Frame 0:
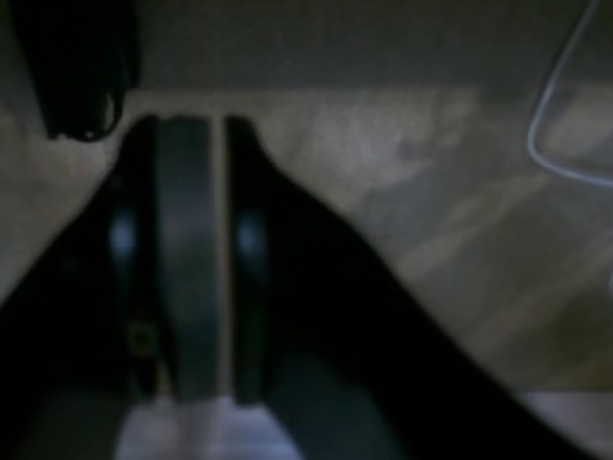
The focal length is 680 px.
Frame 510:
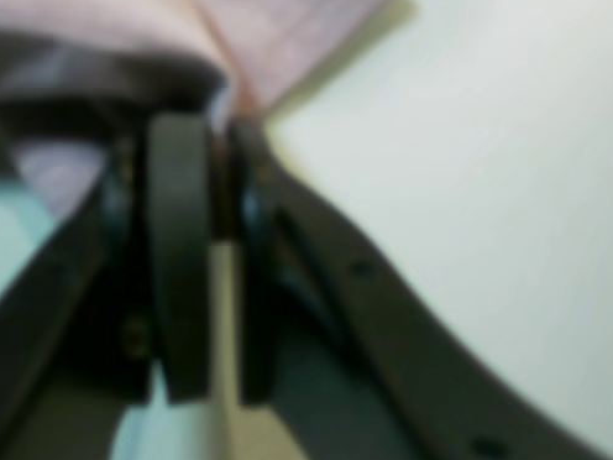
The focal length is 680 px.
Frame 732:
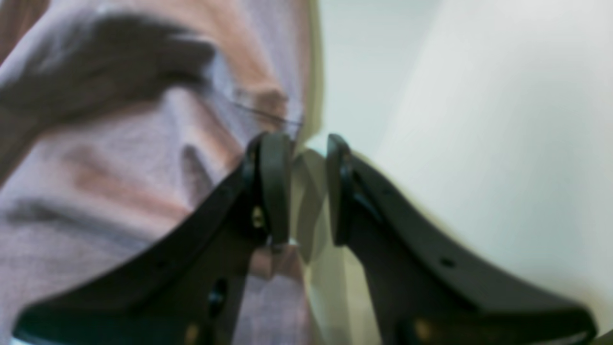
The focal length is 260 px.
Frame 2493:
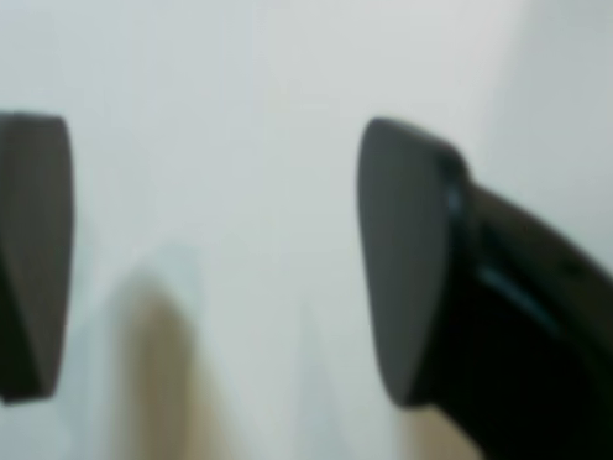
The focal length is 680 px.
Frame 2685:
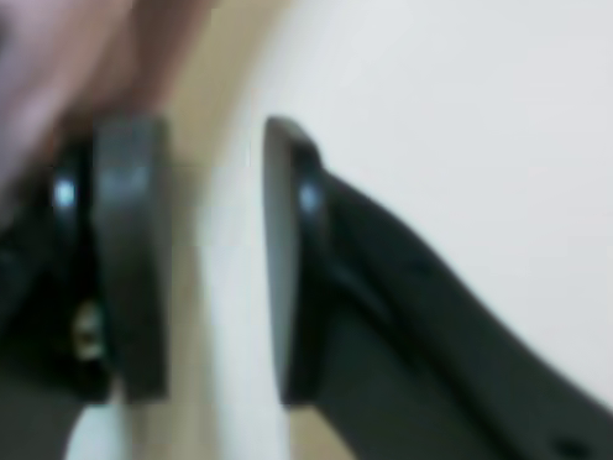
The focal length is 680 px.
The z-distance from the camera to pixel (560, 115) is 6 inches.
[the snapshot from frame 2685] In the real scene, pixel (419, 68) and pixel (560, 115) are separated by 1 inch, point to point.
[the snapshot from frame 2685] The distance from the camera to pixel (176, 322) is 5 inches.
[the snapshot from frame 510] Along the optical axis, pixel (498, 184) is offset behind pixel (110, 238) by 3 inches.
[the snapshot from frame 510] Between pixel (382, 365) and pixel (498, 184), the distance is 4 inches.
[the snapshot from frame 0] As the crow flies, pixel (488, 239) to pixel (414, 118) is 10 inches.
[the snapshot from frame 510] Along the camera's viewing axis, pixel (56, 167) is 5 inches out.
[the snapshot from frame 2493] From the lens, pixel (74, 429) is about 6 inches away.
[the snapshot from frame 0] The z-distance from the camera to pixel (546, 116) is 32 inches.
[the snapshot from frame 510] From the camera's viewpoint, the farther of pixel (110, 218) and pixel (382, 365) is pixel (110, 218).
